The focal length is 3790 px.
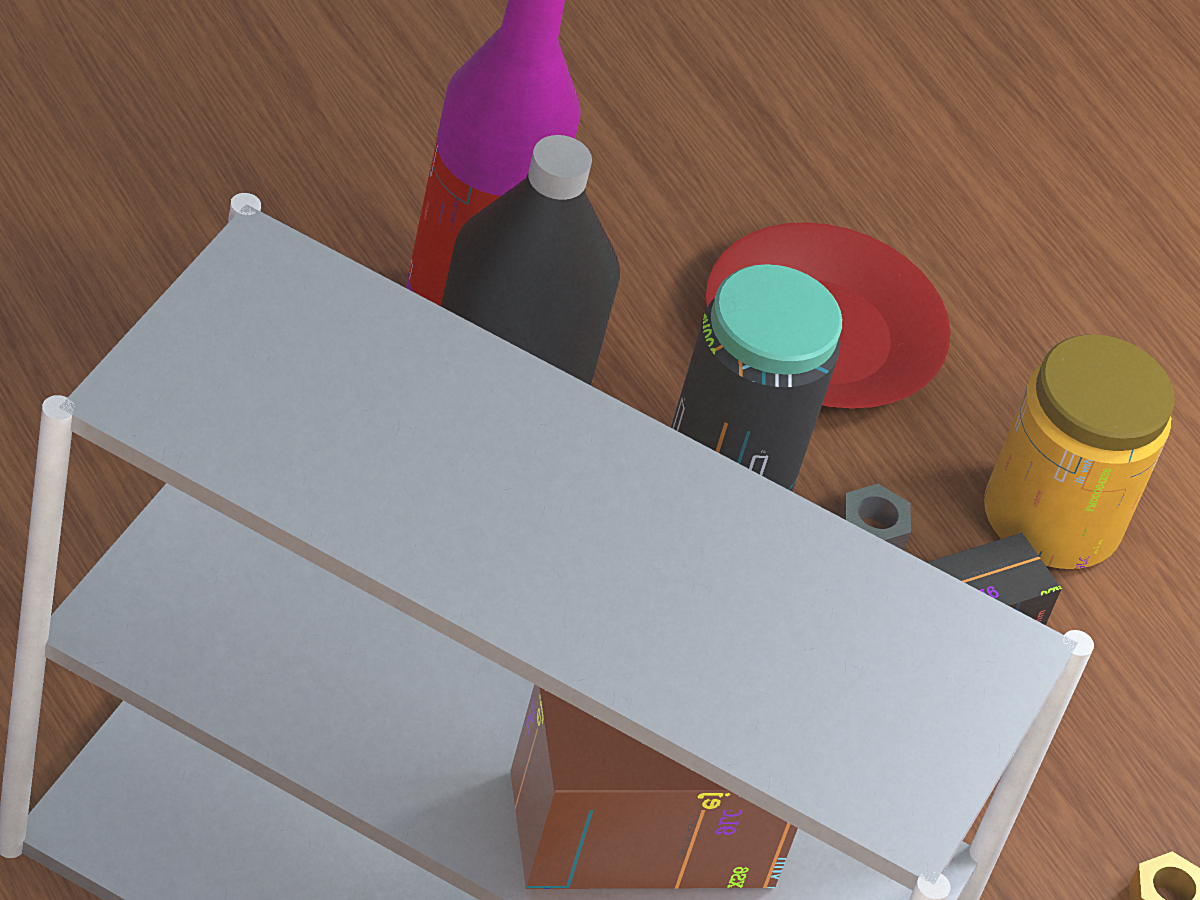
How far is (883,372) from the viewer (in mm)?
2277

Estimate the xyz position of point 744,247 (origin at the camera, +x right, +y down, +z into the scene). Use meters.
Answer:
(0.088, -0.123, 2.307)

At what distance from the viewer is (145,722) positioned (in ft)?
6.586

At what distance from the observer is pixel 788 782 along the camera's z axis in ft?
5.358

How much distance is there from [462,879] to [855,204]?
0.732 metres

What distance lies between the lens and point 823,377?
209.4cm

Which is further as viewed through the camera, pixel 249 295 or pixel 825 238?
pixel 825 238

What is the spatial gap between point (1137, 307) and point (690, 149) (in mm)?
297

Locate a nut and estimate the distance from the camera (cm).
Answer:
(880,511), 220.1 cm

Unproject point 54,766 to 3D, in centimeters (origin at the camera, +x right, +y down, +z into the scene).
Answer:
(-28.7, 16.7, 199.2)

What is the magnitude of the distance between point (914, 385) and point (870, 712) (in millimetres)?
614

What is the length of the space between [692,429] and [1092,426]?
0.735 feet

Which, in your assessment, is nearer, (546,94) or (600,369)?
(546,94)

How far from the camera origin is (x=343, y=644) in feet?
6.075

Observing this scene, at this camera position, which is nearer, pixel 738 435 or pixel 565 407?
pixel 565 407

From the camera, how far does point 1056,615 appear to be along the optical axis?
2185mm

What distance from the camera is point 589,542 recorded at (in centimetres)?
170.1

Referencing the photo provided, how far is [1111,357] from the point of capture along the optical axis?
2.157 m
